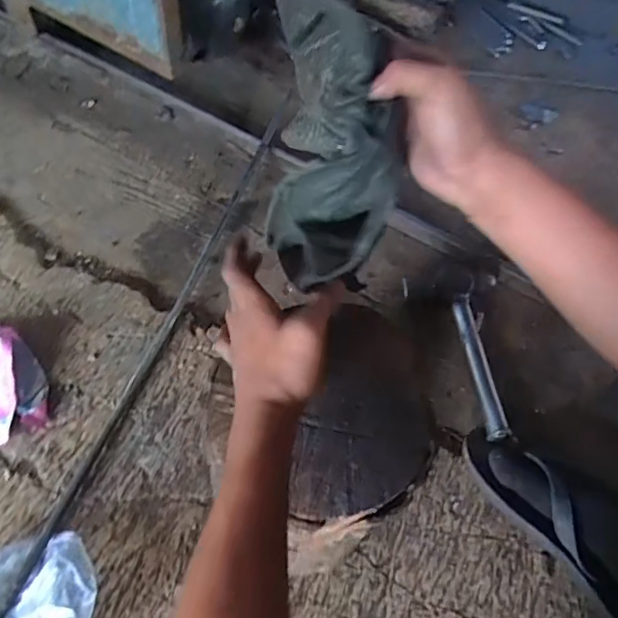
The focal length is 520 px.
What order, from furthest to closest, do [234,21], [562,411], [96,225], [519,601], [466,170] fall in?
[234,21] > [96,225] > [562,411] > [519,601] > [466,170]

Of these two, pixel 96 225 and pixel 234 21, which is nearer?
pixel 96 225

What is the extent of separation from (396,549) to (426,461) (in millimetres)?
195

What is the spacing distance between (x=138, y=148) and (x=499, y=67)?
753mm

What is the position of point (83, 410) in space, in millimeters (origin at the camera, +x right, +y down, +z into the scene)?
(-268, 120, 631)

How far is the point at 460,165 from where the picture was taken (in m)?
0.34

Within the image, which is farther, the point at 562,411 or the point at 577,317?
the point at 562,411

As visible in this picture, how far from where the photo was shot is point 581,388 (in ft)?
2.16

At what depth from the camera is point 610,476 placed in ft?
1.81

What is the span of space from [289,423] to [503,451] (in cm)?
36.0

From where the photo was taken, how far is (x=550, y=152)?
3.026 feet

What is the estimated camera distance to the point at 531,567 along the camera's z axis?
0.56 m

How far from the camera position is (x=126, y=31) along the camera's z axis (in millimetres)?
862

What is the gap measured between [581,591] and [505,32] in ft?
3.84

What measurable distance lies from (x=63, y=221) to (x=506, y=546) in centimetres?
73.5

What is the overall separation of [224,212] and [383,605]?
56.2 centimetres

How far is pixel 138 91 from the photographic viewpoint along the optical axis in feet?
3.19

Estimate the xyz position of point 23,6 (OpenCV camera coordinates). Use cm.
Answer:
(-53.5, -56.8, 97.2)

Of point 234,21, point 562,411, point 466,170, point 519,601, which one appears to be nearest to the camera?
point 466,170

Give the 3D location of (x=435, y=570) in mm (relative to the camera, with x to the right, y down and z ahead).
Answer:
(134, 276, 559)

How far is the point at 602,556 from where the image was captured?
0.52m

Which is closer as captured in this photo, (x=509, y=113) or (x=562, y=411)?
(x=562, y=411)

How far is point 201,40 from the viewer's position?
0.98 meters
